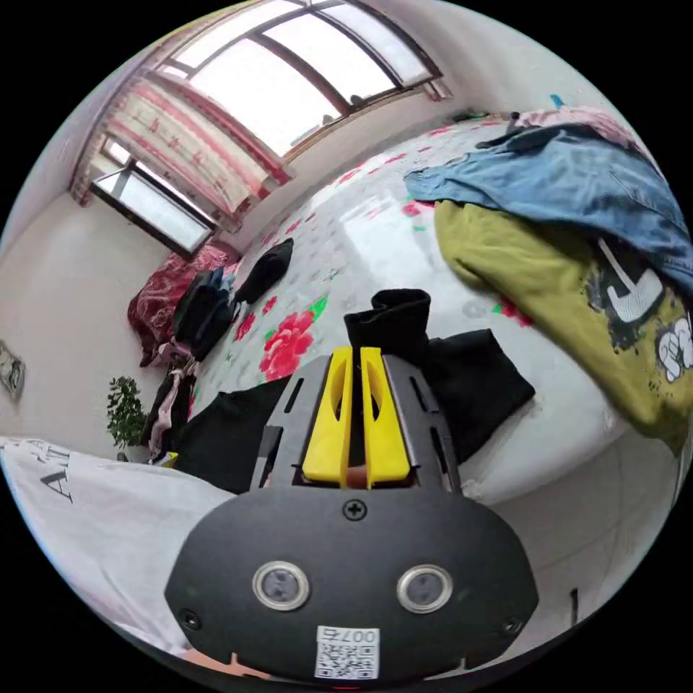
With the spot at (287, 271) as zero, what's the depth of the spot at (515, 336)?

-559 mm.

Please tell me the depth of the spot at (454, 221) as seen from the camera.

354 mm.

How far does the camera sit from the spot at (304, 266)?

689 mm.

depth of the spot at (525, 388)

173 mm.

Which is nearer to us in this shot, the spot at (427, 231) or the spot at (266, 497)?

The spot at (266, 497).

